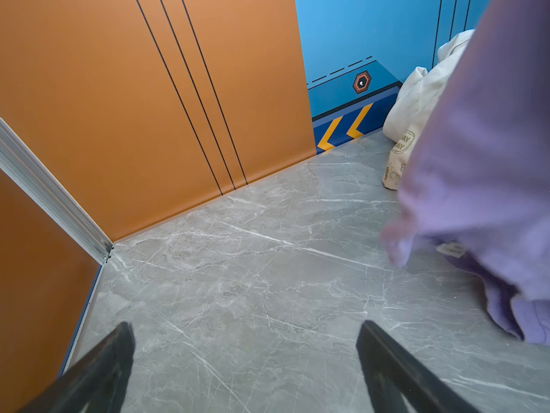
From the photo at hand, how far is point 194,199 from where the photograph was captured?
595mm

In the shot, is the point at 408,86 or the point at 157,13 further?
the point at 408,86

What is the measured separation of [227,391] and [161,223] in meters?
0.411

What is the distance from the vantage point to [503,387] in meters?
0.240

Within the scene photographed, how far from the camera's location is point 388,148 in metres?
0.550

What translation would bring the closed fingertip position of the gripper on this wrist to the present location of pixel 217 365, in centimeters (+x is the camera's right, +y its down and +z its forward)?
(-6.4, 14.4, 20.3)

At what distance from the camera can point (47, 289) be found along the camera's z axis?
399 millimetres

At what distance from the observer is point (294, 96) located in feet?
1.784

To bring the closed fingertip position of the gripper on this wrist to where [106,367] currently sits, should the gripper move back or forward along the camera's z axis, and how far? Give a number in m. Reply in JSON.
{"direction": "back", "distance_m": 0.026}

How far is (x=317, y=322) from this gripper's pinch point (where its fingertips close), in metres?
0.244

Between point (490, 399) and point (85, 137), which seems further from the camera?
point (85, 137)

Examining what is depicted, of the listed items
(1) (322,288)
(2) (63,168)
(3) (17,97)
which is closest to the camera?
(1) (322,288)

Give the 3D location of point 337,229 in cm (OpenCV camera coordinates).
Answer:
(10.4, 3.7, 41.6)

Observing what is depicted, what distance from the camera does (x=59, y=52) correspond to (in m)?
0.362

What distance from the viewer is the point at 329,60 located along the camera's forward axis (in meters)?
0.527

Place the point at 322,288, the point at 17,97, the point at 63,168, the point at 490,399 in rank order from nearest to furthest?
1. the point at 490,399
2. the point at 322,288
3. the point at 17,97
4. the point at 63,168

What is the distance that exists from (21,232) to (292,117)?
0.599 metres

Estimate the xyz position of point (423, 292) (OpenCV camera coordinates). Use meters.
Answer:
(0.183, 0.100, 0.313)

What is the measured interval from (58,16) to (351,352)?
0.639m

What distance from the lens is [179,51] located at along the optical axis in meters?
0.423

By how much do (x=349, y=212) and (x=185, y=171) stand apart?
38.3 centimetres

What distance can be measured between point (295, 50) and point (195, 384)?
0.578m

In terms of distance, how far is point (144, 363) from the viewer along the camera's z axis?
0.316 metres

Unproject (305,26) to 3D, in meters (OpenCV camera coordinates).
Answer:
(0.060, -0.344, 0.476)

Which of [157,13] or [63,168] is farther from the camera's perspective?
[63,168]

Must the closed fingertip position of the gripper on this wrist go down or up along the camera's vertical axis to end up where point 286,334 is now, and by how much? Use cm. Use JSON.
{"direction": "down", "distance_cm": 10.7}

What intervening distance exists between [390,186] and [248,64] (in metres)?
0.361
